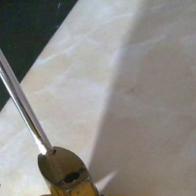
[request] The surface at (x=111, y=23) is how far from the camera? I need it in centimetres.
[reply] I'd estimate 10.4 cm.
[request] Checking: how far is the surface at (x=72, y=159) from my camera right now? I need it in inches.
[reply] The camera is 3.1 in from the surface at (x=72, y=159).
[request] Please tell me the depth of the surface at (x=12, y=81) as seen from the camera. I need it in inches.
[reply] Looks like 3.0 in.
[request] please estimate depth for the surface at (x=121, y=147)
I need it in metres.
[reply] I'd say 0.095 m.
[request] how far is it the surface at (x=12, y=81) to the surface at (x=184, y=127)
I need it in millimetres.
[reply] Estimated: 61 mm.
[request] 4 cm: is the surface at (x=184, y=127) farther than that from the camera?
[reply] yes
